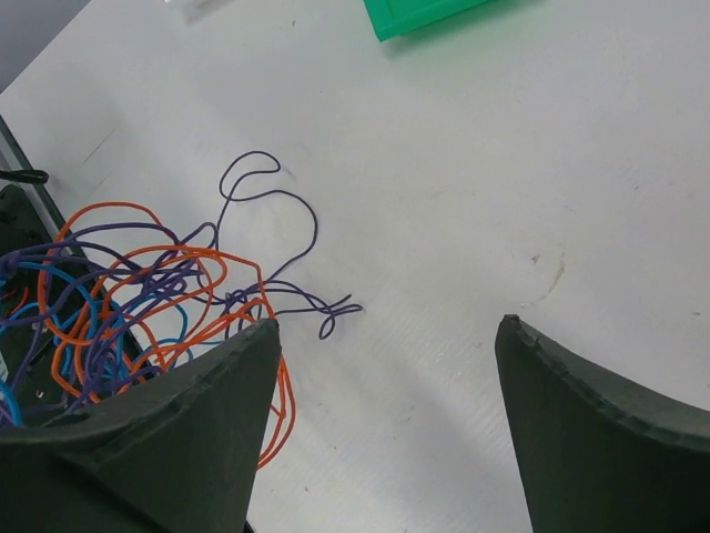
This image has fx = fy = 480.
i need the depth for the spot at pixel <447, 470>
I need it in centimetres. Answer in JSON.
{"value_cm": 25.5}
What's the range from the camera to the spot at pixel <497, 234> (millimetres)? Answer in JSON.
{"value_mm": 288}
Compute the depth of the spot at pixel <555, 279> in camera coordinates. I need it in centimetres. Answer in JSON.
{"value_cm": 26.5}
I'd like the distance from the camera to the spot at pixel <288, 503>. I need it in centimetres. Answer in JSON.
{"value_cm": 28.6}
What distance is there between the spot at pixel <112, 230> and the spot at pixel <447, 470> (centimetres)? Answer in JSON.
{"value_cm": 34.5}
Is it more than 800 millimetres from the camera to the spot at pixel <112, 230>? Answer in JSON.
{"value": false}
